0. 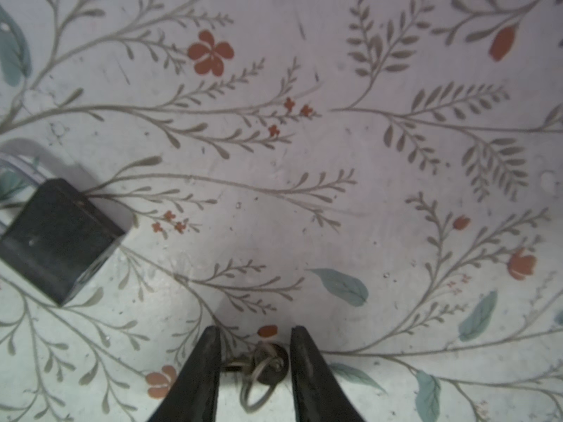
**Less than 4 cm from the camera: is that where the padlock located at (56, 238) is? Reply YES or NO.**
NO

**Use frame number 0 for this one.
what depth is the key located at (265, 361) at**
9.9 cm

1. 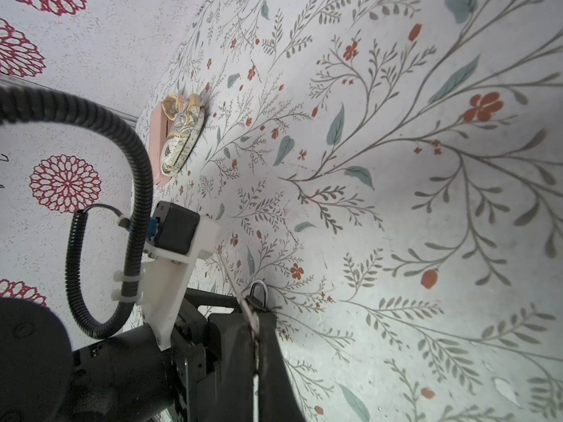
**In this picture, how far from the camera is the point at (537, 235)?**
12.5 cm

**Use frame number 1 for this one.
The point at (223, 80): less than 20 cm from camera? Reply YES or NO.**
NO

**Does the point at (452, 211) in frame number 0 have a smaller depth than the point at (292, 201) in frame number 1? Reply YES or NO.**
YES

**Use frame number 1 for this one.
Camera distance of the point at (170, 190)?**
46.5 cm

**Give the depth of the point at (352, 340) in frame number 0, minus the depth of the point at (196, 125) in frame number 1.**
-25.6 cm

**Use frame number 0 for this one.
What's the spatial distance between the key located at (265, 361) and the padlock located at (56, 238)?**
8.8 cm

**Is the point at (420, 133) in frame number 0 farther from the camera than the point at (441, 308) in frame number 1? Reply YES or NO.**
NO

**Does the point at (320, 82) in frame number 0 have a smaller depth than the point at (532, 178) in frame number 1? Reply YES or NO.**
YES

